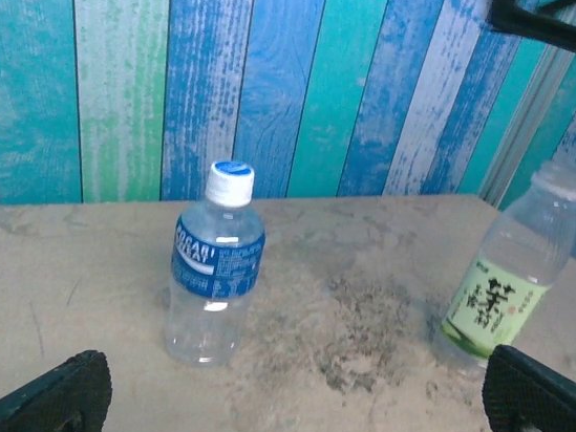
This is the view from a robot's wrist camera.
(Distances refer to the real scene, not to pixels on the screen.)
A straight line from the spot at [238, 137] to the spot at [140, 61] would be 15.4cm long.
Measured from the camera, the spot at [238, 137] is 56.4cm away.
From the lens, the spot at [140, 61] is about 47.0cm away.
